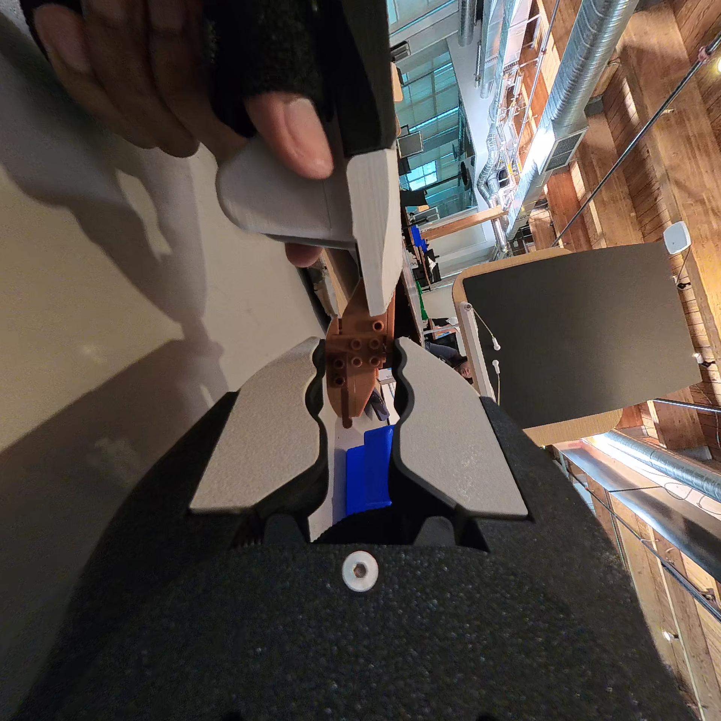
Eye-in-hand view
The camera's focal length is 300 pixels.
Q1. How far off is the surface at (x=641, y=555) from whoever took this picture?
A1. 4.809m.

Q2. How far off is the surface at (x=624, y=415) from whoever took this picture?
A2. 4.728m.

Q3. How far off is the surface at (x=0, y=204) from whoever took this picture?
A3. 0.093m.

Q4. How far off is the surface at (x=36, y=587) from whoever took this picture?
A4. 0.082m.

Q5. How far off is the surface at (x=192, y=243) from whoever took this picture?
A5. 0.166m.

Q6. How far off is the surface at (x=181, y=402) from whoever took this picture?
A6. 0.137m.

